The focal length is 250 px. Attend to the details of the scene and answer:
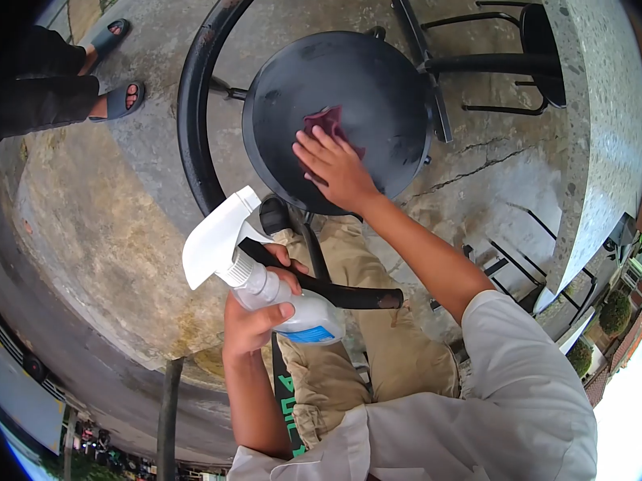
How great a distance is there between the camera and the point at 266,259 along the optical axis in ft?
0.956

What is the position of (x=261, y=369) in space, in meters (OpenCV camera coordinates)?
(-0.085, 0.178, 0.305)

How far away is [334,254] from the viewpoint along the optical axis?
86.7cm

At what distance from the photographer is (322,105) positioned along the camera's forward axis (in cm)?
57.8

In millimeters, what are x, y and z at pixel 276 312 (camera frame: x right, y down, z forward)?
(-44, 69, 227)

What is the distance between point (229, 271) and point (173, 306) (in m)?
1.450

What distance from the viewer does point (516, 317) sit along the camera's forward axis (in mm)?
226

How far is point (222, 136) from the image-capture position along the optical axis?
0.765m

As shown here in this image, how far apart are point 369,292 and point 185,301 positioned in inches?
52.64

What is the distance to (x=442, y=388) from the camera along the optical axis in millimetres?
396

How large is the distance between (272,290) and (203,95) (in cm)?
20.4

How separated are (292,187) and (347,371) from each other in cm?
49.2

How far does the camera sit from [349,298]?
13.09 inches

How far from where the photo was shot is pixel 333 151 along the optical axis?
42.0cm

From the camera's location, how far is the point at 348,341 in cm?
142.8

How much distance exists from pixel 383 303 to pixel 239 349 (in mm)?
213

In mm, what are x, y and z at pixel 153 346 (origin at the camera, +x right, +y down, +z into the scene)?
(-1300, 786, 1441)
